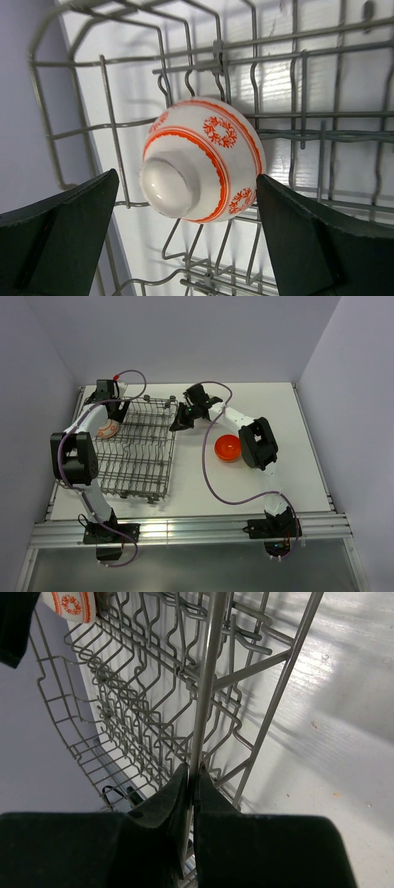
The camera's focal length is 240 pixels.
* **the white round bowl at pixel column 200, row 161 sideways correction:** 9mm right
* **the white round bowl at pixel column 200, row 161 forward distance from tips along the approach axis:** 20mm
